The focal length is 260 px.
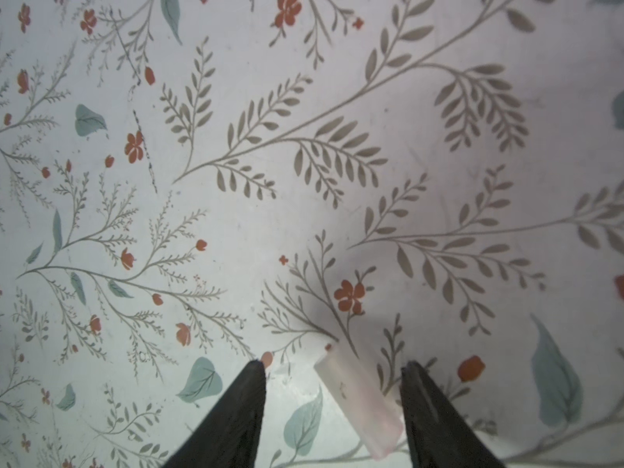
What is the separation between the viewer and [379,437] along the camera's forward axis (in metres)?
0.10

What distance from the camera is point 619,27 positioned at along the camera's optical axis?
0.07 meters

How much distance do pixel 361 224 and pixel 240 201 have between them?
59mm

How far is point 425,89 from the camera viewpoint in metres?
0.09

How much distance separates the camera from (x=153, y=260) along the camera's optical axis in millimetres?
154

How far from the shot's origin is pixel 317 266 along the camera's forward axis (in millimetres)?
110

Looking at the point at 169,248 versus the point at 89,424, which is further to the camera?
the point at 89,424

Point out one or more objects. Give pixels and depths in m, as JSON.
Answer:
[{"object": "cap", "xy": [357, 400], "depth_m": 0.106}]

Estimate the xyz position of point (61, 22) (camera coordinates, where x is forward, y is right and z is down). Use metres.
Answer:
(0.177, -0.158, -0.126)

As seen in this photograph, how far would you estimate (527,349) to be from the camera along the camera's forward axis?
0.261ft

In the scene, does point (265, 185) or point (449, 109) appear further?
point (265, 185)

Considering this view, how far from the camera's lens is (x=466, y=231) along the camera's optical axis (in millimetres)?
85

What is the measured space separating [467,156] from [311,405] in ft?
0.37

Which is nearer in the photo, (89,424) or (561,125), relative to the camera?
(561,125)

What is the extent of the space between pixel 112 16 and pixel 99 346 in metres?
0.19

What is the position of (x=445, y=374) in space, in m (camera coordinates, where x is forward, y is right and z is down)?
(0.091, 0.048, 0.047)

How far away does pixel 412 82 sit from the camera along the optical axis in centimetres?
8.9

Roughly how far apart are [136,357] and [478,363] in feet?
0.59
